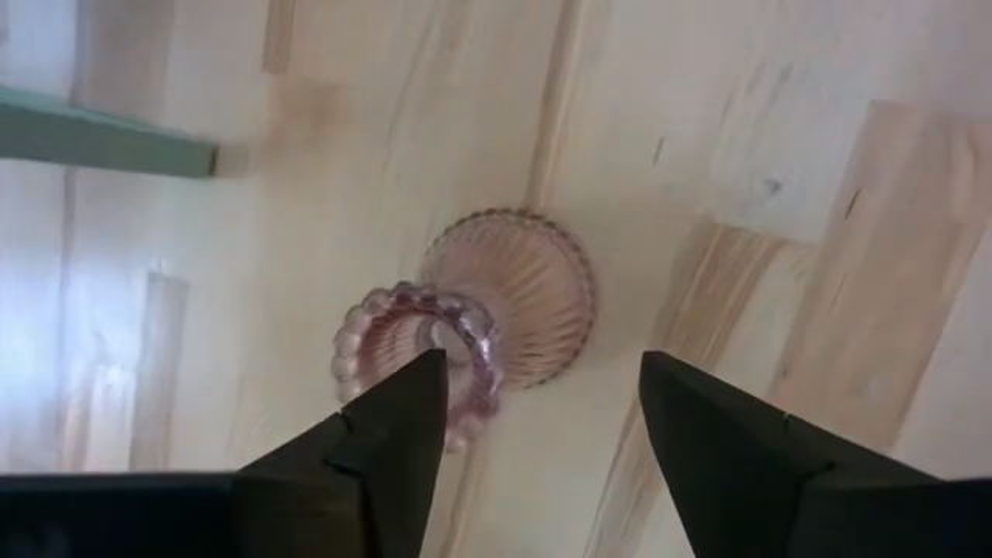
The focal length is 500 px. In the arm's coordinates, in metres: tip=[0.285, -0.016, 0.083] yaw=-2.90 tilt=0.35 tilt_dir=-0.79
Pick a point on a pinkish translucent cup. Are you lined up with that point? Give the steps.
Pinkish translucent cup: pixel (504, 303)
Where the gripper would land: (571, 317)
Offset right in the image ≈ -0.027 m
Offset up in the image ≈ 0.006 m
Image right, in the arm's axes = (cos(yaw), sin(yaw)) = (cos(-2.90), sin(-2.90)) = (-0.971, -0.239)
Image up, in the arm's axes = (-sin(yaw), cos(yaw)) = (0.239, -0.971)
Move = offset right × image right + offset up × image up = -0.027 × (-0.971, -0.239) + 0.006 × (0.239, -0.971) = (0.028, 0.001) m
Goal = tip + move = (0.285, -0.016) + (0.028, 0.001) = (0.313, -0.015) m
Distance to move = √(0.028² + 0.001²) = 0.028 m
Lined up (within 0.02 m)? 0.028 ≥ 0.02, so no
